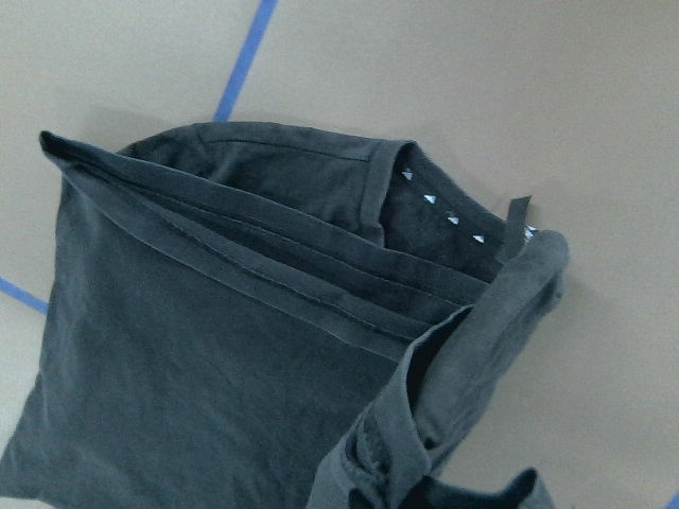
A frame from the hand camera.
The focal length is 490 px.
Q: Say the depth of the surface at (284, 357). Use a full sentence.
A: The surface at (284, 357) lies at roughly 35.1 cm from the camera.
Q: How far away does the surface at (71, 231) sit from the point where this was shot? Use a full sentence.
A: The z-distance from the camera to the surface at (71, 231) is 36.2 cm.
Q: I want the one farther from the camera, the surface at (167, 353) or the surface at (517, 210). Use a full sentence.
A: Out of the surface at (167, 353) and the surface at (517, 210), the one further from the camera is the surface at (167, 353).
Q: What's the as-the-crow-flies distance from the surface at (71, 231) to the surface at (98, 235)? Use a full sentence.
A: The direct distance between the surface at (71, 231) and the surface at (98, 235) works out to 2.2 cm.
